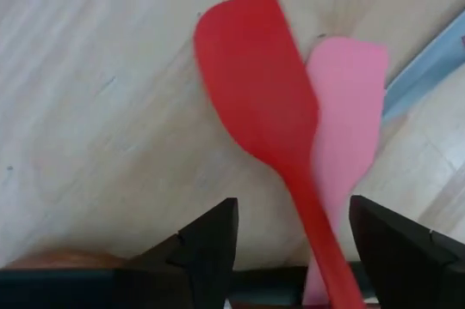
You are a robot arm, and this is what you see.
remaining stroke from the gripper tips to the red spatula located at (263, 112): 0.4 in.
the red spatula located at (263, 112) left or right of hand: Left.
